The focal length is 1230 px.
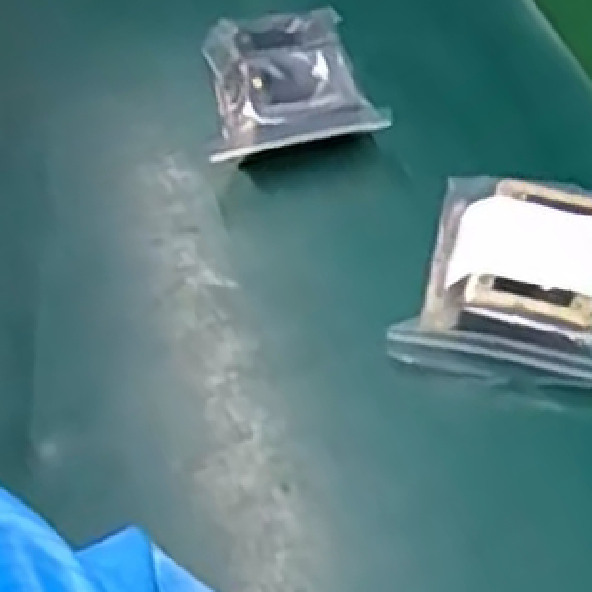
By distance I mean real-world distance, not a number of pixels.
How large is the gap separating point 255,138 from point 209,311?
9.8cm

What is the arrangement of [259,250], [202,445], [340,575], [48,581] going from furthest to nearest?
[259,250] → [202,445] → [340,575] → [48,581]

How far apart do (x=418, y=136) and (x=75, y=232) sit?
0.605 ft

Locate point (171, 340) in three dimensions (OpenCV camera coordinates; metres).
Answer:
(-0.056, 0.020, 0.554)

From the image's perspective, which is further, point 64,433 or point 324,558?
point 64,433

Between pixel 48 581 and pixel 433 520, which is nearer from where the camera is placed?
pixel 48 581

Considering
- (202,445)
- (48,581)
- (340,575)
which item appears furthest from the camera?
(202,445)

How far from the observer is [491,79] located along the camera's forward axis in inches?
25.99

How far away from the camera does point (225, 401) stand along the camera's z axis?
1.720 feet

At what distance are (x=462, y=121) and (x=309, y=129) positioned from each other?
89mm

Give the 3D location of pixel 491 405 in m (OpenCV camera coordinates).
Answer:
(0.081, 0.045, 0.505)

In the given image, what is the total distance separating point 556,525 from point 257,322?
0.163 m

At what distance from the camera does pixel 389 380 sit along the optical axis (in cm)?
51.7

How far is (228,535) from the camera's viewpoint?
47.9cm

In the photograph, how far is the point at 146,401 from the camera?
0.534 metres

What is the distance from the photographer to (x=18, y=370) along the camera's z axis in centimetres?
54.8

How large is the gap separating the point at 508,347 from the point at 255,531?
0.128m

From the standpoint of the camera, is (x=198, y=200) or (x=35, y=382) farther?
(x=198, y=200)

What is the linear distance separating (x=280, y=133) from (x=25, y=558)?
13.05 inches

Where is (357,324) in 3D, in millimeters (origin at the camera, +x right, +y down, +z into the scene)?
(26, 12, 529)

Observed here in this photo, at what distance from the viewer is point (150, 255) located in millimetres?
588

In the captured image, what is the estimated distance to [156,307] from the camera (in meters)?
0.567

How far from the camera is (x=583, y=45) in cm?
170.5
